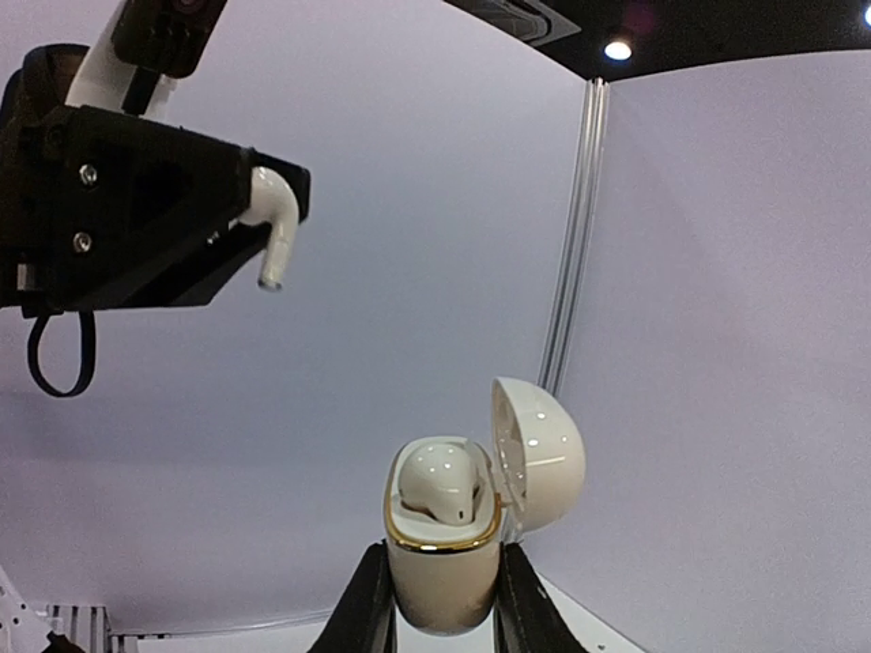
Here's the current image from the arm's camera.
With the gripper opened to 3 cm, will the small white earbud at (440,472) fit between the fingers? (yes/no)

yes

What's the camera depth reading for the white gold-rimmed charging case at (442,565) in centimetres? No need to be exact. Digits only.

7

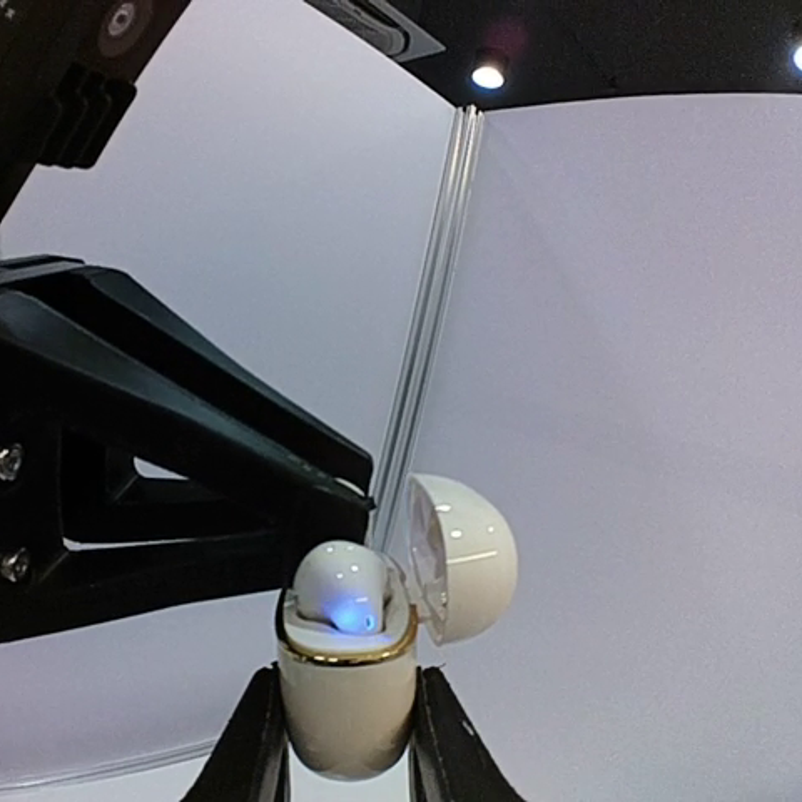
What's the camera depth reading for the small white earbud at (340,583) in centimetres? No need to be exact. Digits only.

8

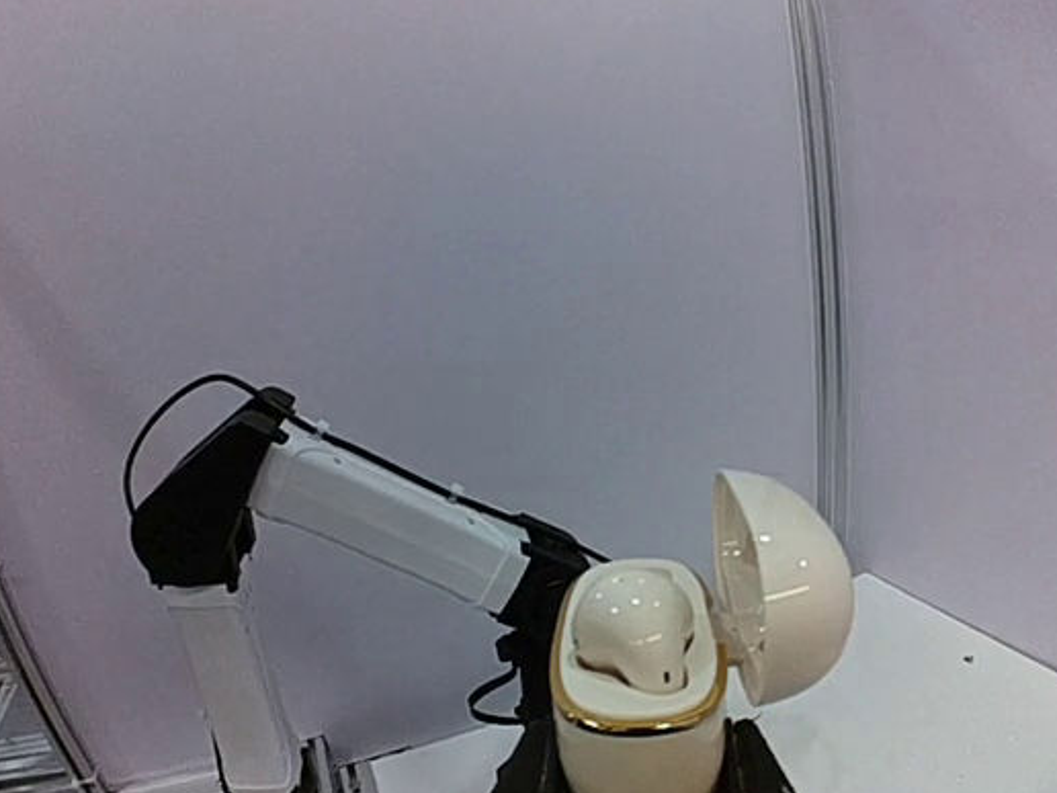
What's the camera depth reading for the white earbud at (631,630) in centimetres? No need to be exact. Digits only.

8

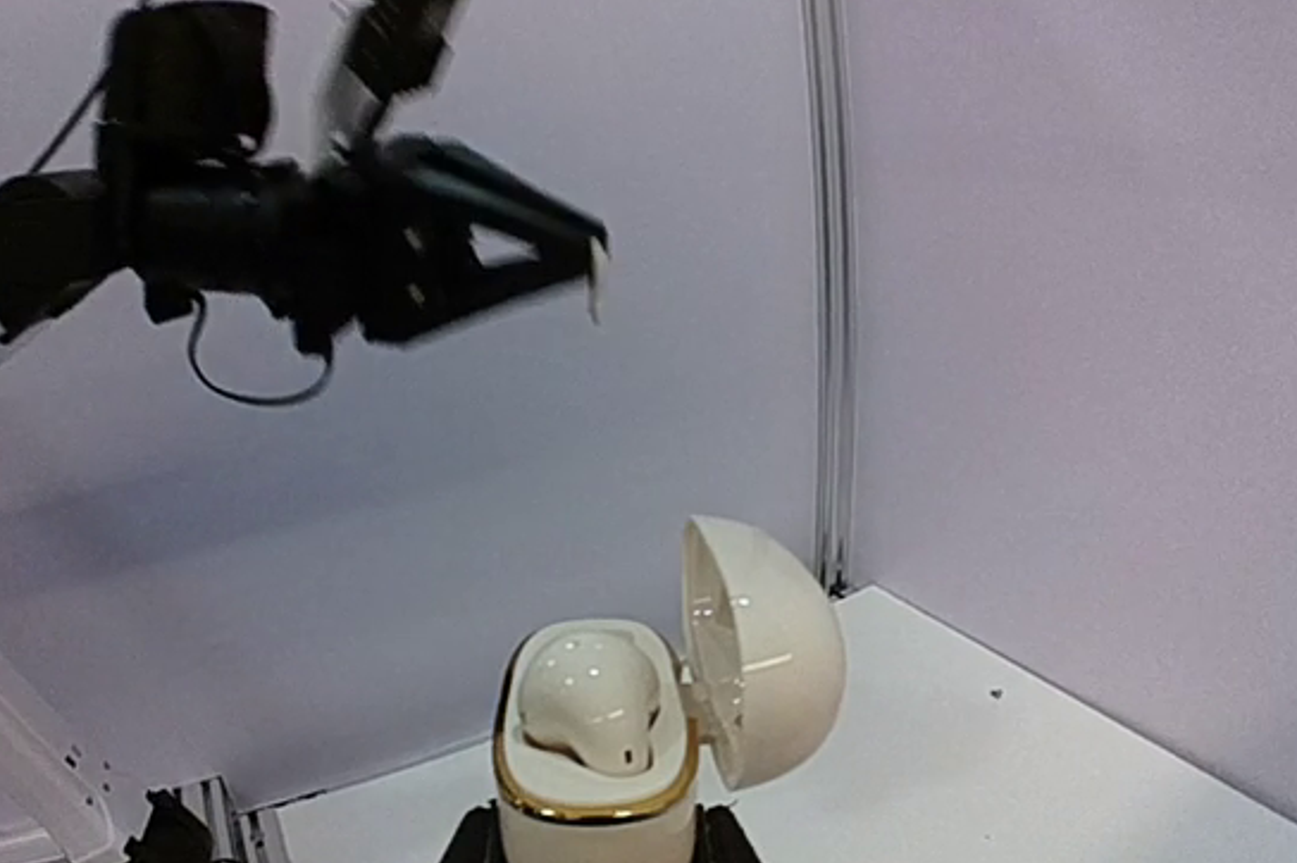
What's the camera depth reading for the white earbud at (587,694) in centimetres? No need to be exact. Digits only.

8

